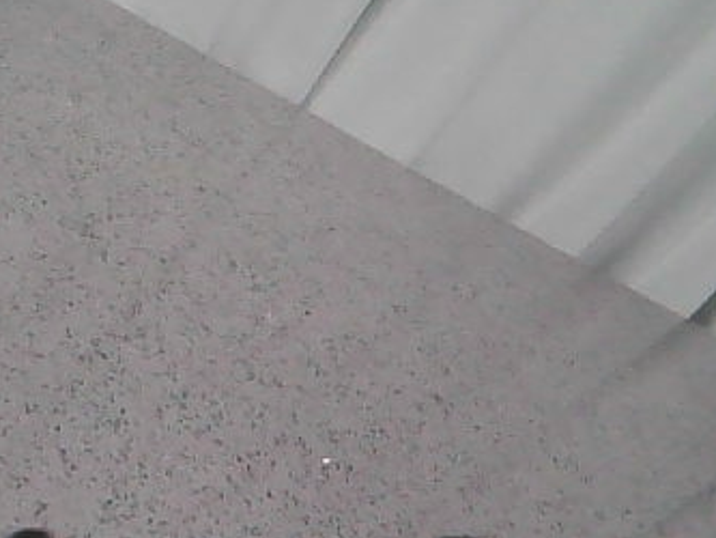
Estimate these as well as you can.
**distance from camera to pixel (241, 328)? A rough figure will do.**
Approx. 46 centimeters.

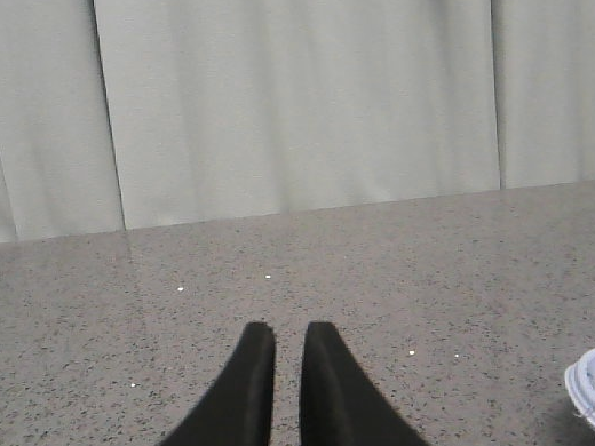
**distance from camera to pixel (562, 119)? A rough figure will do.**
Approx. 66 centimeters.

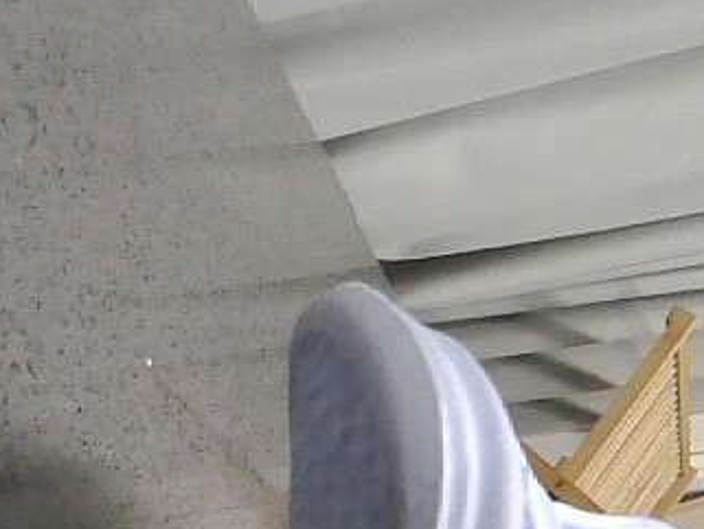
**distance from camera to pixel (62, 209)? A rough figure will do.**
Approx. 44 centimeters.

